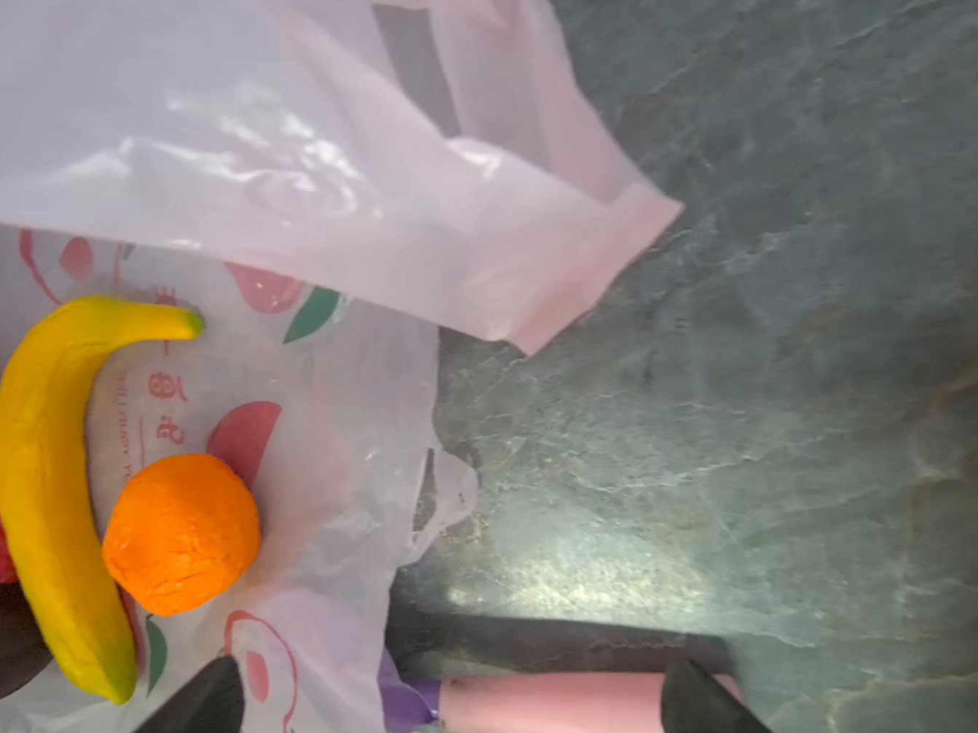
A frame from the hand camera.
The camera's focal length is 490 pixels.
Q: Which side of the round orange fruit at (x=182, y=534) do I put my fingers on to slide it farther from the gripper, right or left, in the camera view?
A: right
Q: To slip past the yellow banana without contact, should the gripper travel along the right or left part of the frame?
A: right
